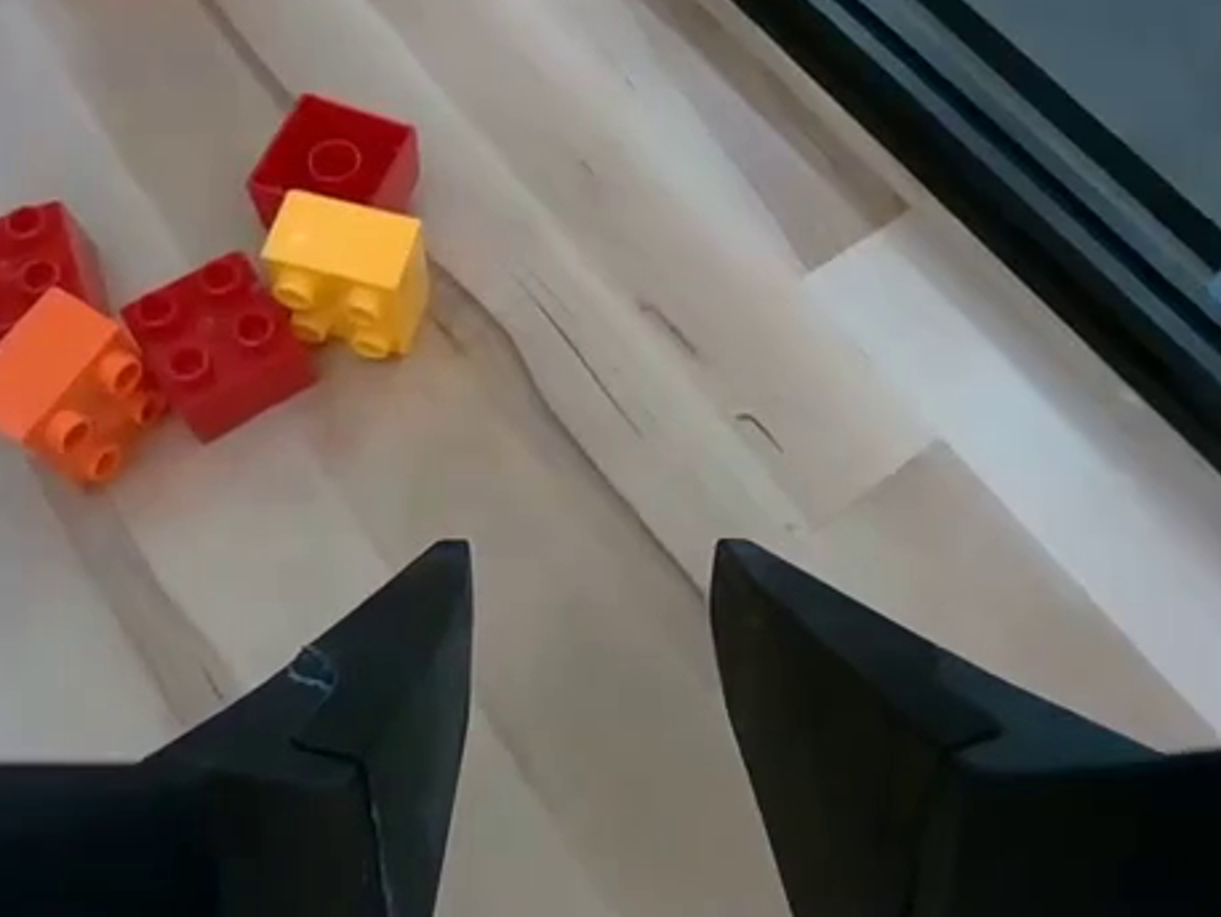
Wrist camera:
How wide must the gripper open to fit around the orange block, in mm?
=> 35 mm.
Please report the distance between the lens and the orange block. Use mm.
=> 177 mm.
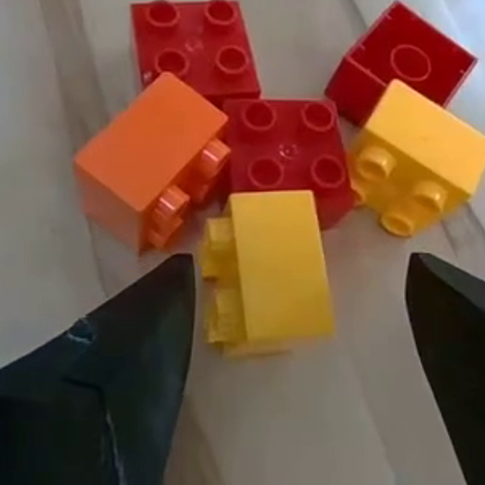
How wide must the gripper open to fit around the yellow block at (421,153), in mm?
=> 31 mm.
Please report the distance between the lens and the orange block at (149,163). Use mm.
=> 113 mm.
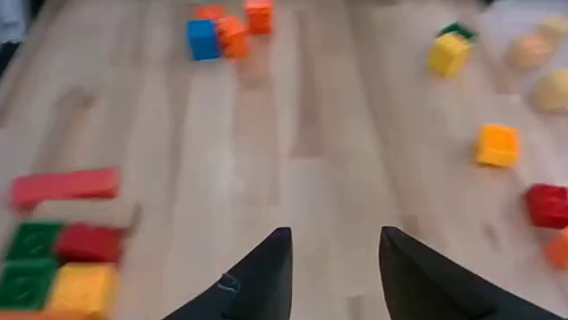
How wide must the gripper open to fit around the plain yellow cube block at (450,51), in mm?
=> 39 mm.
Please report the distance between the lens and the plain yellow cube block at (450,51). Use mm.
=> 396 mm.
